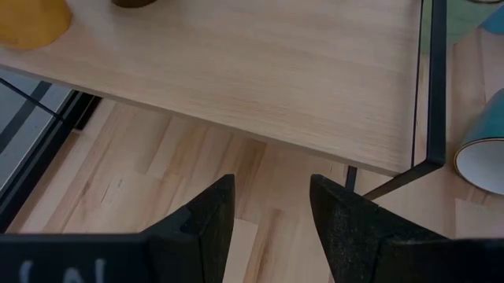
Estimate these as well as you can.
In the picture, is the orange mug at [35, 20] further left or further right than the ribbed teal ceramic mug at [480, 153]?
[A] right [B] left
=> B
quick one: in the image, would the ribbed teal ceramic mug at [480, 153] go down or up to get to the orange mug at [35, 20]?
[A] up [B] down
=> A
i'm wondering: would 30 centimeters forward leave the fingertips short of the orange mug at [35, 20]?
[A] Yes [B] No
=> B
